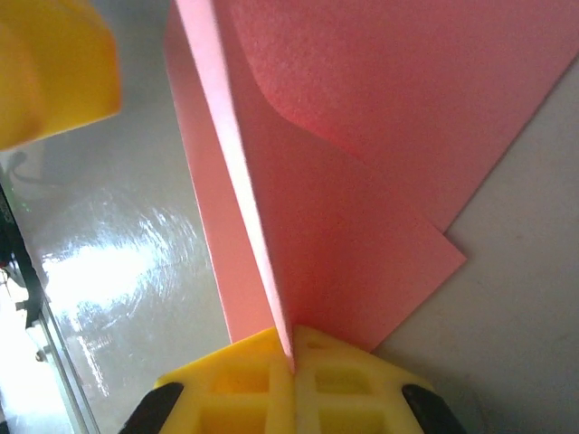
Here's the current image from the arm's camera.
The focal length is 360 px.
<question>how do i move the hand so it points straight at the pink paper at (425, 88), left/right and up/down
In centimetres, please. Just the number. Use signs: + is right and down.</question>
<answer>2.3, -6.5</answer>
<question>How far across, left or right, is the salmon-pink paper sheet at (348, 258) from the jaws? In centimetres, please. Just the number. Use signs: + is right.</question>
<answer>1.2</answer>
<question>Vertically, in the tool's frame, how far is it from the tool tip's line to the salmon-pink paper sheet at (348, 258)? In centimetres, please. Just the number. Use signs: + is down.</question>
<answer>-3.0</answer>
